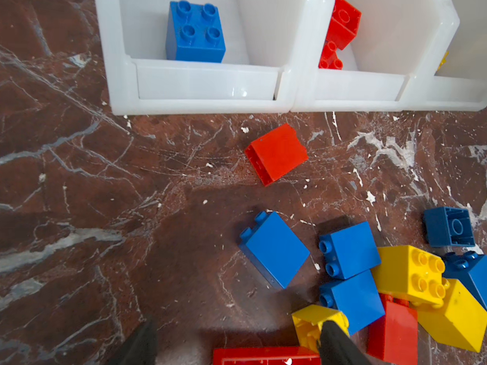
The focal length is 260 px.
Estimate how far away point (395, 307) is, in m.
0.20
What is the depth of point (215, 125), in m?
0.20
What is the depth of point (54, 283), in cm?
14.6
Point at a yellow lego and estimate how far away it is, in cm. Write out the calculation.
Location: (456, 324)
Edge pixels: (437, 341), (477, 301)
Size in the image = √((477 - 437)² + (341 - 301)²) = 57 px
True size ≈ 4.3 cm
Distance from the camera = focal length × true size / size in the image = 260 × 4.3 / 57 = 19.6 cm
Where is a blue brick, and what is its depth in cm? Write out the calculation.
Location: (271, 246)
Edge pixels: (254, 226), (295, 274)
Size in the image = √((295 - 254)² + (274 - 226)²) = 63 px
True size ≈ 4.1 cm
Distance from the camera = focal length × true size / size in the image = 260 × 4.1 / 63 = 16.9 cm
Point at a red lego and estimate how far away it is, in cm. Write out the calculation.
Location: (276, 152)
Edge pixels: (254, 167), (298, 140)
Size in the image = √((298 - 254)² + (167 - 140)²) = 52 px
True size ≈ 4.0 cm
Distance from the camera = focal length × true size / size in the image = 260 × 4.0 / 52 = 20.0 cm
